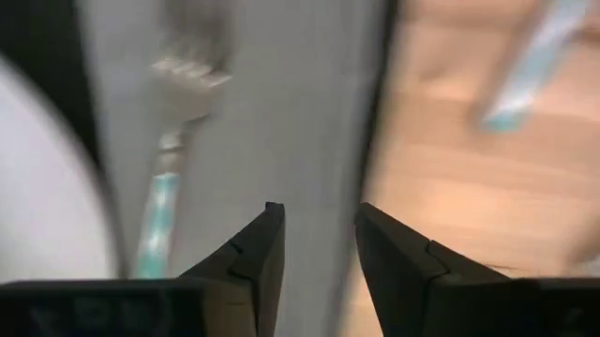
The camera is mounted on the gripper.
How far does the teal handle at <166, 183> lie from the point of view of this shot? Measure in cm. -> 15.8 centimeters or so.
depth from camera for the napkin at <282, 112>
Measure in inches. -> Looks like 5.8 inches.
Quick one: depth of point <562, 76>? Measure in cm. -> It's roughly 14.9 centimeters from the lens.
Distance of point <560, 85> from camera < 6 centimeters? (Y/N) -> N.
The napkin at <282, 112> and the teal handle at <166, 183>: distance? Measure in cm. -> It comes to 7.1 centimeters.
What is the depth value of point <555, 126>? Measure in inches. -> 6.2 inches from the camera.
